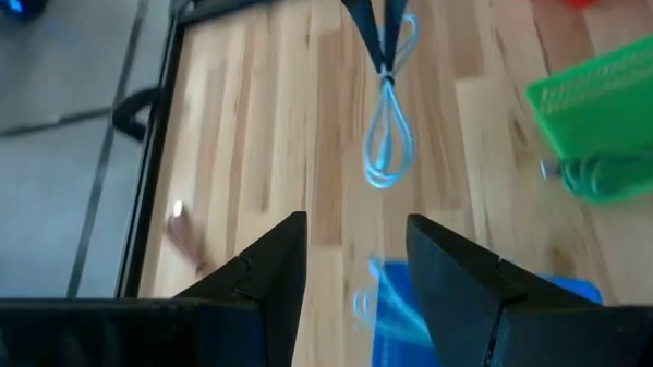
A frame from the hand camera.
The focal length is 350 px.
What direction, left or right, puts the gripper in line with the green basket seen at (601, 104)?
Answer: right
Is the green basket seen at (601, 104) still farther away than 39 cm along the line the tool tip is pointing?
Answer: no
